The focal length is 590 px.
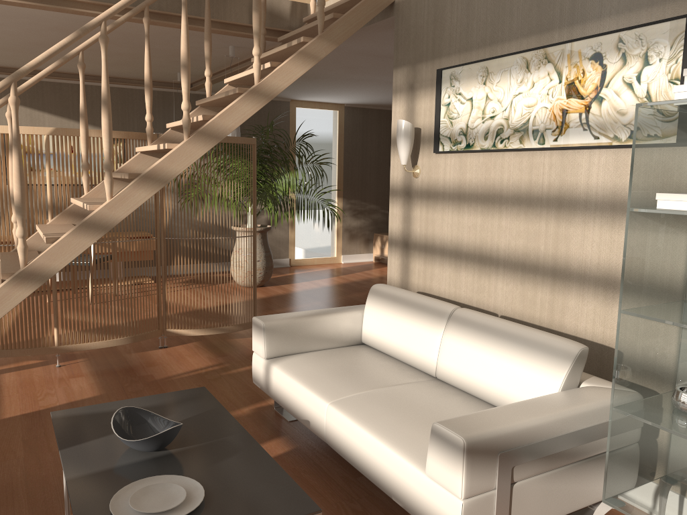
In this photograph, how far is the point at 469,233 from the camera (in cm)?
337

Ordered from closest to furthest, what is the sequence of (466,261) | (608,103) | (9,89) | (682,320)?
(682,320)
(608,103)
(466,261)
(9,89)

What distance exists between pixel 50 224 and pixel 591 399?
132 inches

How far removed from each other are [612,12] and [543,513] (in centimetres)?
204

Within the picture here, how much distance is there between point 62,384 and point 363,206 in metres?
6.09

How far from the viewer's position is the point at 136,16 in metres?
4.13

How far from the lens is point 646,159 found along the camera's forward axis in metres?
1.84

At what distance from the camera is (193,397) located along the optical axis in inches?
112

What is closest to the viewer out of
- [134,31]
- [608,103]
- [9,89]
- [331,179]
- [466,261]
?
[608,103]

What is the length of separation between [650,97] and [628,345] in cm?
109

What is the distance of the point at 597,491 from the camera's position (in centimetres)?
219

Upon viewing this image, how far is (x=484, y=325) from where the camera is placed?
2683 mm

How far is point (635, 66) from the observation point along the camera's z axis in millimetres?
2440

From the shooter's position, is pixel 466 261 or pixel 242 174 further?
pixel 242 174

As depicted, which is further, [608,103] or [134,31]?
[134,31]

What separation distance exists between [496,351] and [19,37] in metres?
4.85

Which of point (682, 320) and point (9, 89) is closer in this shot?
point (682, 320)

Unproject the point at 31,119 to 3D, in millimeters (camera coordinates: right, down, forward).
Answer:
(-3610, -1601, 6877)

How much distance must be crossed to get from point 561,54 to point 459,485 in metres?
1.98

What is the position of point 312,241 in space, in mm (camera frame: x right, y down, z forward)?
(-469, -247, 8937)

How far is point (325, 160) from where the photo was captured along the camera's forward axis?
8871 millimetres

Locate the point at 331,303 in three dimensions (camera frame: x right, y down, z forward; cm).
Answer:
(-13, 49, 635)

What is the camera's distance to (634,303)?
1.90 meters
